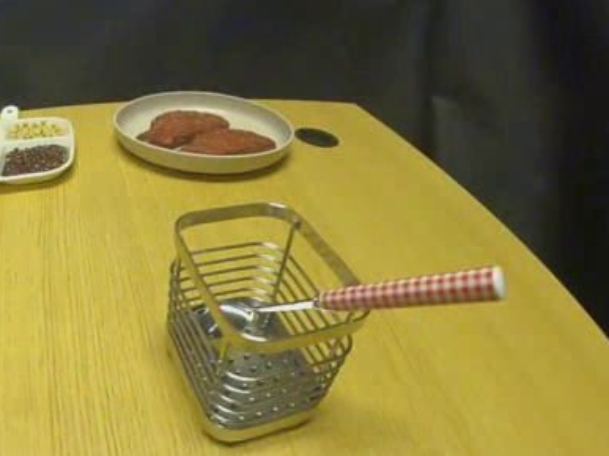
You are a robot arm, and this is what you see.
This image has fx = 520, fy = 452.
The distance between the camera and the wooden table located at <493, 452> comes out to 10.7in.
The distance between the camera and the spoon located at <406, 288> comes out to 7.5in.
In terms of distance to the camera, between pixel <343, 436> and the divided snack dish located at <7, 148> the larger belongs to the divided snack dish located at <7, 148>.
The camera is separated from pixel <51, 7> by 26.7in.
In camera coordinates, pixel <376, 338> has a depth of 13.2in.
